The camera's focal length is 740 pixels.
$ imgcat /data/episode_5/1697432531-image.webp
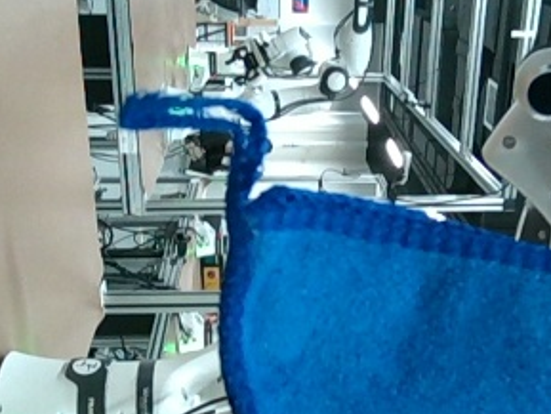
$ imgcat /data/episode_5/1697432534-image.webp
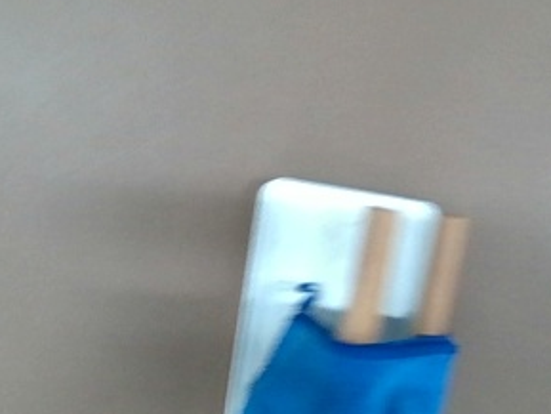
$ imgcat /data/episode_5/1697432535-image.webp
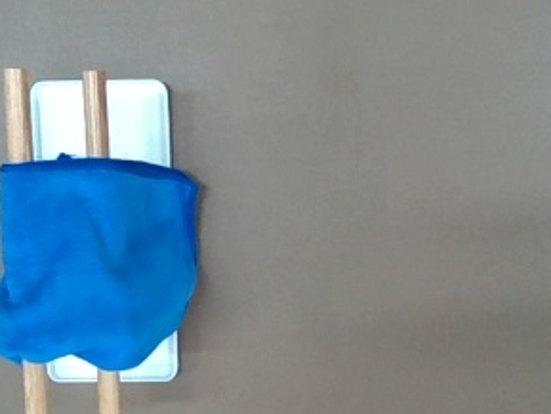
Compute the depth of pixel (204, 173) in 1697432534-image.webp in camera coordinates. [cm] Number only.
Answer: 42.9
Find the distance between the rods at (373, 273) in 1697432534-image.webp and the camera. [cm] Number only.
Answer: 31.2
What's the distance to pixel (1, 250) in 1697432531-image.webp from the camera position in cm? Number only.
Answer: 103.0
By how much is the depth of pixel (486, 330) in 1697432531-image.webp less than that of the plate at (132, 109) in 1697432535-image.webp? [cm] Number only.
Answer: 42.1
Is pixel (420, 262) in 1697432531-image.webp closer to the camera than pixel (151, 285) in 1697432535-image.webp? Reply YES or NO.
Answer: YES.
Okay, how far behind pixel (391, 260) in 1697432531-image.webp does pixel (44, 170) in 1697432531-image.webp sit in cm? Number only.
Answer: 109.4
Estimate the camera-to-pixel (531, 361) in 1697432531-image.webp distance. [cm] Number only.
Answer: 16.4
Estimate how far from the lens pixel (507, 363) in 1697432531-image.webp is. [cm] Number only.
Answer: 16.5
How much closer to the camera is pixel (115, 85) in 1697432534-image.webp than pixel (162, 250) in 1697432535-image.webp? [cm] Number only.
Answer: 12.4
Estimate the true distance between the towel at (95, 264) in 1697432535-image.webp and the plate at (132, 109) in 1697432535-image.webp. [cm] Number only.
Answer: 15.7
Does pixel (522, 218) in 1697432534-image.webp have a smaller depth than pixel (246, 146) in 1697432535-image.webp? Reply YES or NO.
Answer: YES.
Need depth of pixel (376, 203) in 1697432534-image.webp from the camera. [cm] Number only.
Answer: 43.7
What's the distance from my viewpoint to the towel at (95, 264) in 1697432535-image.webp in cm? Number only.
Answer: 47.7
